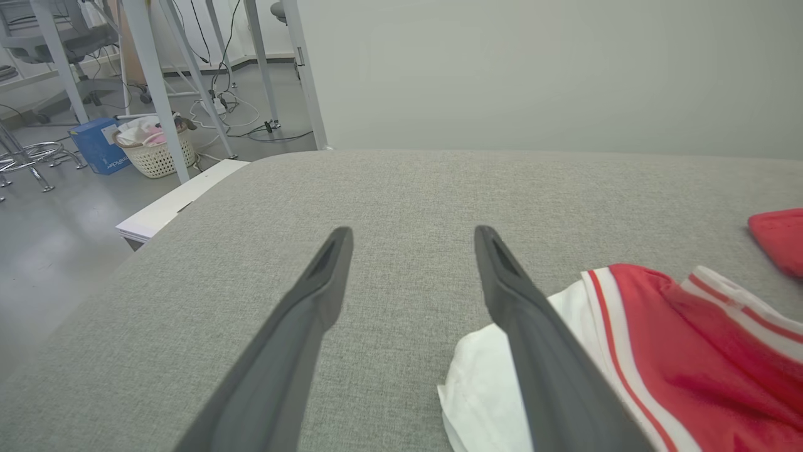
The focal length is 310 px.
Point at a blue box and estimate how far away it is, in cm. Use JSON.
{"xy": [104, 156], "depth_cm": 121.8}
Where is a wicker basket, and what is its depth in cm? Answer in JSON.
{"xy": [152, 159], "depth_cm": 113.5}
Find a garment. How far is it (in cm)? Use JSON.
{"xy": [695, 350], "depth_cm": 14.5}
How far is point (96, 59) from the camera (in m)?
2.104
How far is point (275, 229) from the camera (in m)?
0.295
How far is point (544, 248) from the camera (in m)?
0.243
